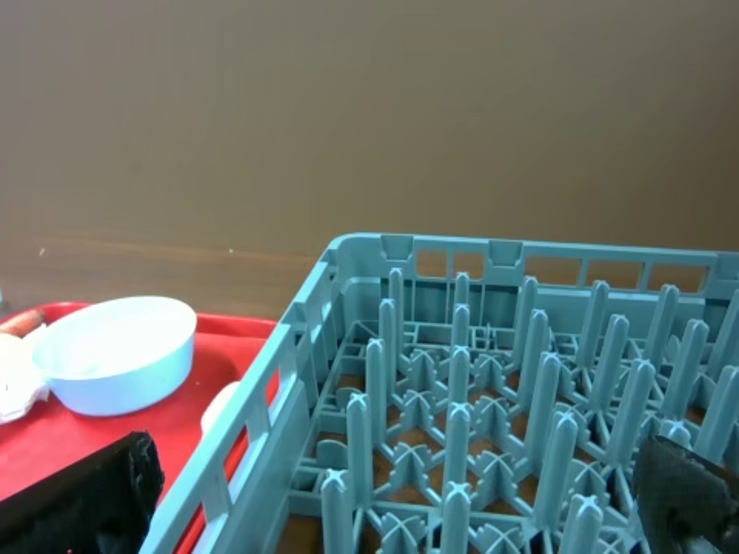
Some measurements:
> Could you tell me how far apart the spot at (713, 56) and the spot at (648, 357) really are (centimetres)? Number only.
31.2
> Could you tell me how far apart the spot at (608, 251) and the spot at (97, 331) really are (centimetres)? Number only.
43.0
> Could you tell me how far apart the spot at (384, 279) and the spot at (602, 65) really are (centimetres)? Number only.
31.6
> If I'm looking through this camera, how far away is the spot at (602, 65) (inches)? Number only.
19.4
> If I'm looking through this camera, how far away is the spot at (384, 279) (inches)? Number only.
17.5
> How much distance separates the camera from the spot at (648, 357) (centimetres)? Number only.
39.3
